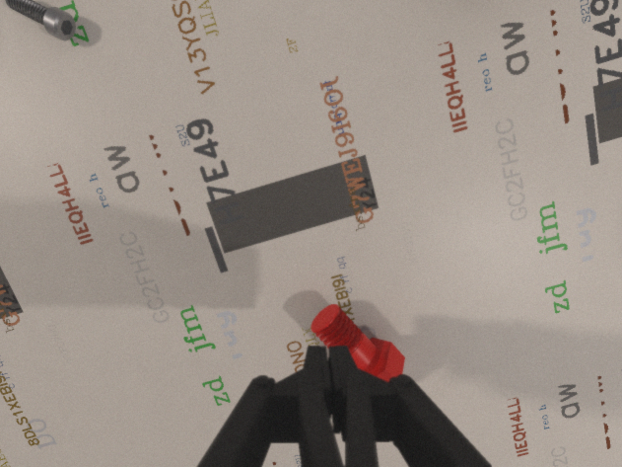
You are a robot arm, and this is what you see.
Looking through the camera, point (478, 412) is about 20cm away.
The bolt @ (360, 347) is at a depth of 16cm.
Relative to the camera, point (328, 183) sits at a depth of 17cm.
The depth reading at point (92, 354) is 19cm.
